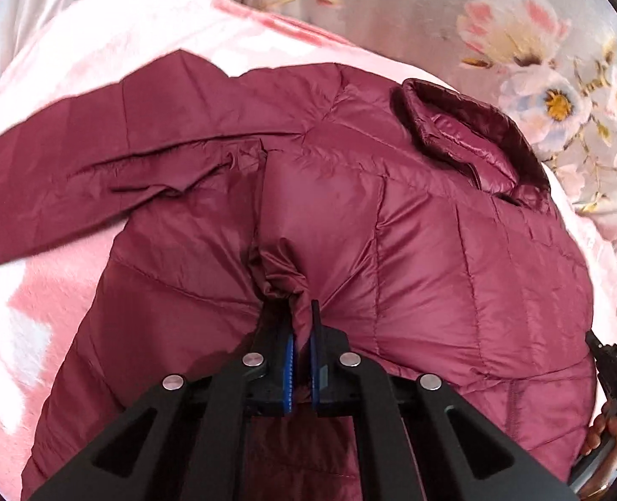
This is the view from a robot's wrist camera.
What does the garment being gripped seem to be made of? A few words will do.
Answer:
Shiny padded synthetic fabric
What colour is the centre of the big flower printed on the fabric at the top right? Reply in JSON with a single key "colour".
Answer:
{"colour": "yellow"}
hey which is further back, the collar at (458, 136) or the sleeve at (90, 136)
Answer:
collar
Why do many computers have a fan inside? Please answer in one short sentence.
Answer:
A fan moves air over the hot parts to keep them from overheating.
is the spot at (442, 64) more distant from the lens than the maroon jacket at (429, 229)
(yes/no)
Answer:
Yes.
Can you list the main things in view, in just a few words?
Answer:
Jacket, gripper jaws, pink and white bedding, floral fabric
